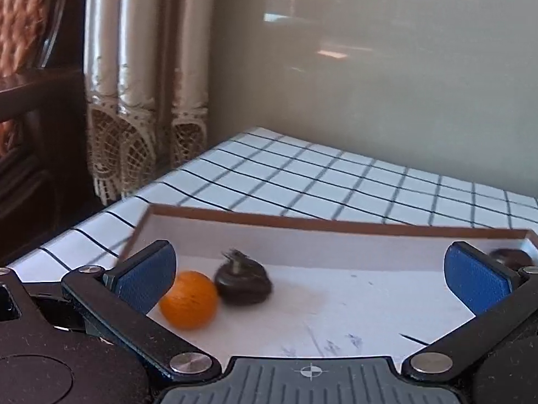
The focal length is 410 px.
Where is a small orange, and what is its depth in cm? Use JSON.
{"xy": [188, 305], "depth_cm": 23.5}
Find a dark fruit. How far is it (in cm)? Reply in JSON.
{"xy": [243, 283], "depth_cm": 27.0}
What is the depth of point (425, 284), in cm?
32.0
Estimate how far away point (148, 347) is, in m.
0.064
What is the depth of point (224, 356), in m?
0.228
